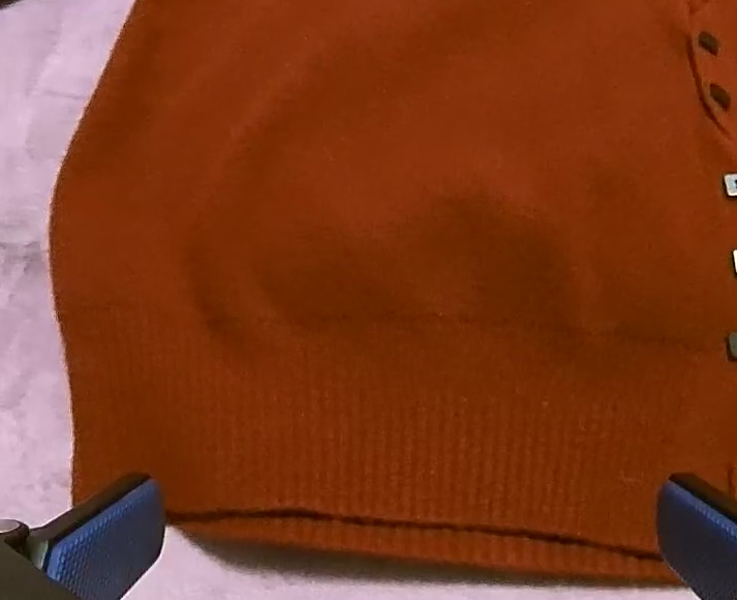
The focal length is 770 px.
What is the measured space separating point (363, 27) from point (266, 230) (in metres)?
0.095

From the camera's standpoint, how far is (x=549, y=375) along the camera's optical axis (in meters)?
0.234

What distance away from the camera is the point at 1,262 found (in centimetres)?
27.7

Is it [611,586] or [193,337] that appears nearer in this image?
[611,586]

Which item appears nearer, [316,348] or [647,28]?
[316,348]

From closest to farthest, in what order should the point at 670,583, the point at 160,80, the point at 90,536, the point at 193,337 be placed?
1. the point at 90,536
2. the point at 670,583
3. the point at 193,337
4. the point at 160,80

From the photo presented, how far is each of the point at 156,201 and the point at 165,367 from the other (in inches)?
2.42

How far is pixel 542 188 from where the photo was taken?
252mm

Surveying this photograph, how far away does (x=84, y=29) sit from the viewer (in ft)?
1.049

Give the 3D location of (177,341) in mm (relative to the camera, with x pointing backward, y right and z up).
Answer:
(-245, -62, -14)

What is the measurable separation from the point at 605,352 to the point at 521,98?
0.323 ft

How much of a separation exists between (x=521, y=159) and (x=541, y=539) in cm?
12.6

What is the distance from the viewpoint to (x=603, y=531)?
0.712 feet

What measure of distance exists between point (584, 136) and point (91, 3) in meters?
0.232

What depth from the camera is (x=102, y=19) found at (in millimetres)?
321

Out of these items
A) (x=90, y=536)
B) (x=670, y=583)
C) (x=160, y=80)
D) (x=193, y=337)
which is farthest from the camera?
(x=160, y=80)

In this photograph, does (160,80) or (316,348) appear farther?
(160,80)

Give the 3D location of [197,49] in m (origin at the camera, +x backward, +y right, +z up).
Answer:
(-0.293, -0.069, 0.100)

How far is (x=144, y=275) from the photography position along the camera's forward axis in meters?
0.251

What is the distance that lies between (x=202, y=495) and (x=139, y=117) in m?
0.141

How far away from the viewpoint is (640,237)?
0.801ft

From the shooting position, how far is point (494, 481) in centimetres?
22.5

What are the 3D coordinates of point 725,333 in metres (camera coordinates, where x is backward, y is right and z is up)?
(-0.232, 0.115, -0.011)
